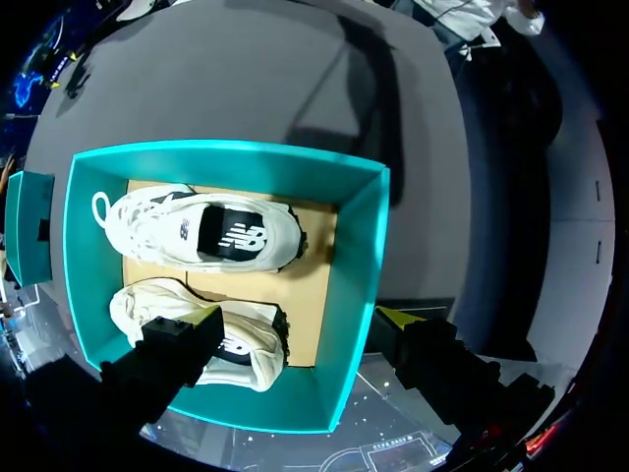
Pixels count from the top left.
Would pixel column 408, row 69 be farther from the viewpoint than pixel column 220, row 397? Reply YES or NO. YES.
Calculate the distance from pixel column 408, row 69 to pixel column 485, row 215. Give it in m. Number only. 0.361
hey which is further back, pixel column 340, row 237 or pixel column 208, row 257 pixel column 340, row 237
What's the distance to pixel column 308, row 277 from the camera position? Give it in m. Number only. 0.288
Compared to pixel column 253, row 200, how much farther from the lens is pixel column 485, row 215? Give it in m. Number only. 0.148
